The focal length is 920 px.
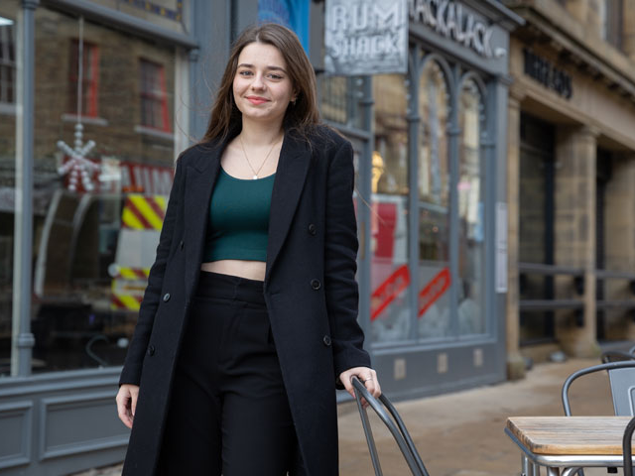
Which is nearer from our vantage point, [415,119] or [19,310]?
[19,310]

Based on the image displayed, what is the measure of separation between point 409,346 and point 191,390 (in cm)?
731

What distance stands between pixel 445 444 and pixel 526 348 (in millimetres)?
6719

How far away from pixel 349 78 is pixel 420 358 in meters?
3.07

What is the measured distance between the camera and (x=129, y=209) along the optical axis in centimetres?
747

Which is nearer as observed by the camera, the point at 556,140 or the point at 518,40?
the point at 518,40

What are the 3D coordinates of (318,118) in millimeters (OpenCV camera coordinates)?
(5, -370, 2844)

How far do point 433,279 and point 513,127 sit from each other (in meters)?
2.86

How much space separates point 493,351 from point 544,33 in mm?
4425

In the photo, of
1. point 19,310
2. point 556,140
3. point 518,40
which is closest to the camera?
point 19,310

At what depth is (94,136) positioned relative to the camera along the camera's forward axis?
7031 millimetres

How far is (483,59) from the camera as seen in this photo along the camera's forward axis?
1119 cm

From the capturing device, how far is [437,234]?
34.7ft

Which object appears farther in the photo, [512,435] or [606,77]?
[606,77]

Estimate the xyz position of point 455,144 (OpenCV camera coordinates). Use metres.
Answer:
(1.64, -1.11, 10.90)

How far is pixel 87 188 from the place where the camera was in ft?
24.3

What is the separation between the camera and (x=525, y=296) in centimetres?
1344

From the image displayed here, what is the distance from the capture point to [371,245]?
915cm

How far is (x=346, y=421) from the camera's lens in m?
7.90

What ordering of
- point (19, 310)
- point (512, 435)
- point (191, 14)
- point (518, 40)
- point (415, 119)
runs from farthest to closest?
1. point (518, 40)
2. point (415, 119)
3. point (191, 14)
4. point (19, 310)
5. point (512, 435)

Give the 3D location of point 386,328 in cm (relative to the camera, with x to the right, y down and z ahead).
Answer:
(71, 94, 950)

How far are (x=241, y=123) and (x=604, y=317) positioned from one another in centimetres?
1570

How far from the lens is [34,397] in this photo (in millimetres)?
5547
